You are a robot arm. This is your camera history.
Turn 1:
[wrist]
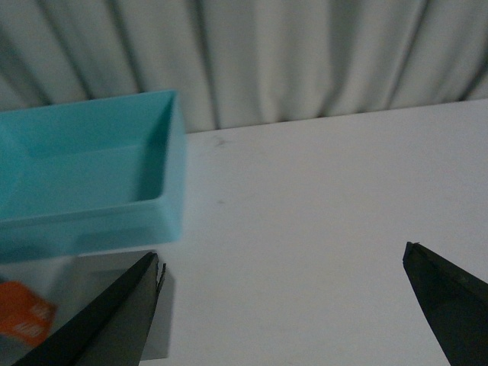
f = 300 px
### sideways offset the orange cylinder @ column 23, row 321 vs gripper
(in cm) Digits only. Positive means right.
-22.8

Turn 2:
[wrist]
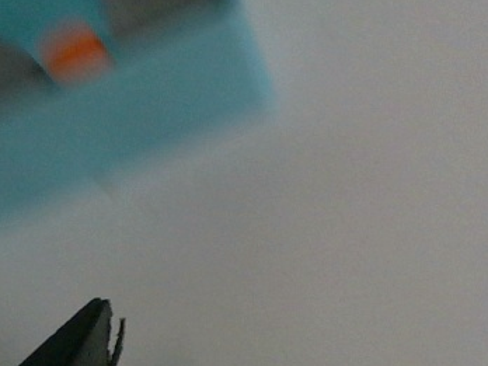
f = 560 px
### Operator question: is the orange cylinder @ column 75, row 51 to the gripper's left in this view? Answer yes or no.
Yes

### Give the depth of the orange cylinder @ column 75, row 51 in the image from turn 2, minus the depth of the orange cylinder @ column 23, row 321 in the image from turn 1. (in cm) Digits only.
10.9

